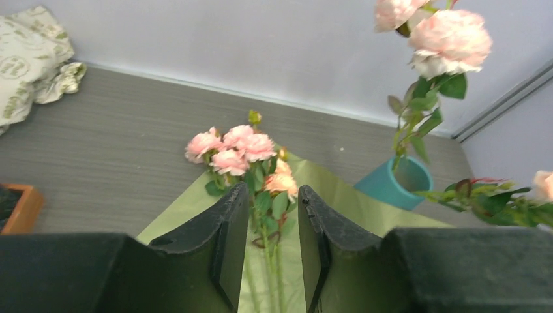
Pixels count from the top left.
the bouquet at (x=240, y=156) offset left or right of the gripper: 6.2 centimeters left
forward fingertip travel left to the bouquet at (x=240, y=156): 25.3 centimeters
